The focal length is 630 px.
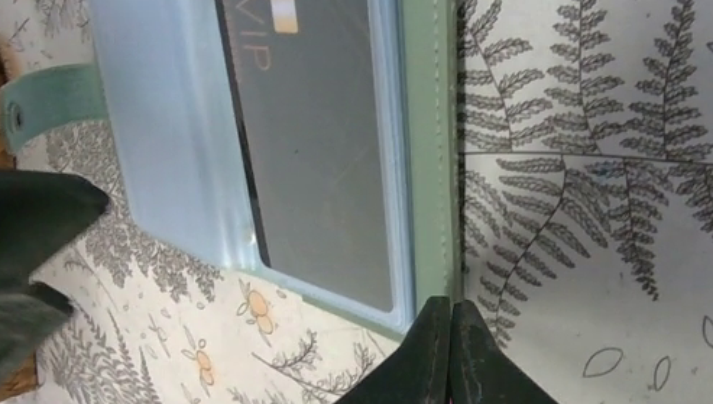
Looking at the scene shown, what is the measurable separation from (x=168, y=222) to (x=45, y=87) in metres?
0.06

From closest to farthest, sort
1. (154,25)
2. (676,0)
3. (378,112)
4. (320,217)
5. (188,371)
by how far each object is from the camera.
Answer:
(676,0) → (378,112) → (320,217) → (154,25) → (188,371)

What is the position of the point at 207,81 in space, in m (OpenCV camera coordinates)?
(-0.041, -0.033, 0.186)

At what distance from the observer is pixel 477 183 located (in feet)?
0.46

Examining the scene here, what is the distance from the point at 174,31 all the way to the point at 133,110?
1.64 inches

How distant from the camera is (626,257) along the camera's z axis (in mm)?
119

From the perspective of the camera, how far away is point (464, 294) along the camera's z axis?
15.3cm

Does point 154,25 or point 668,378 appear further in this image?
point 154,25

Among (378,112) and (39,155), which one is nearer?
(378,112)

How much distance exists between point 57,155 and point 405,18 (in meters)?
0.23

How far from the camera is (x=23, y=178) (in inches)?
6.91

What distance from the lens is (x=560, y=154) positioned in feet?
0.41

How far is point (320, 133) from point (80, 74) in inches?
4.98

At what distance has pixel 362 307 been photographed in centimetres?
17.0

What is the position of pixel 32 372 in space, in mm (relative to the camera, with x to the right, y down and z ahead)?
(-217, 117, 455)

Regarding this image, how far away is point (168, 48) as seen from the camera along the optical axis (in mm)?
194

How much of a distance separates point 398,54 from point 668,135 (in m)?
0.06

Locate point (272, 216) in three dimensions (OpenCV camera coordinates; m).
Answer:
(-0.023, 0.004, 0.184)

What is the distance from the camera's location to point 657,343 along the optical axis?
11.9 centimetres

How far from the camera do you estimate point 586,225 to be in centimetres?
12.4

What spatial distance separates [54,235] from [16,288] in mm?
41

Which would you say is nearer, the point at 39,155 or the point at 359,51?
the point at 359,51

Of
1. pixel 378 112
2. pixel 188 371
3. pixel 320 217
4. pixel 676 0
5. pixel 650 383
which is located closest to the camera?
pixel 676 0
